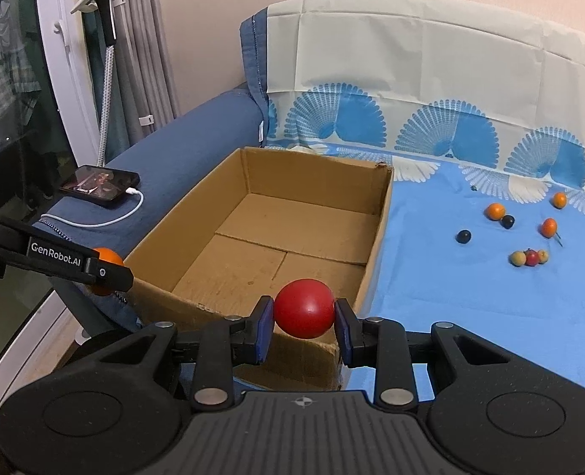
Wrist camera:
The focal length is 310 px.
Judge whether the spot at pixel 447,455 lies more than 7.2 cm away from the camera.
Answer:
No
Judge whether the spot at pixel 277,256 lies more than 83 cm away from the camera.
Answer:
No
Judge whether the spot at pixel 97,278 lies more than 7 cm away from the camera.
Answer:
Yes
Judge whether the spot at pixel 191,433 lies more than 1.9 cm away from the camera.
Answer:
Yes
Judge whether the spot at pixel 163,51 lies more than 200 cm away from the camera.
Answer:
No
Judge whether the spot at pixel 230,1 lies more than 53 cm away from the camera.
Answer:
Yes
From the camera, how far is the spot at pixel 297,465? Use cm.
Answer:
About 4.0 cm
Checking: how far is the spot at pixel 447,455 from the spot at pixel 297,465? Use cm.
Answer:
About 2.5 cm
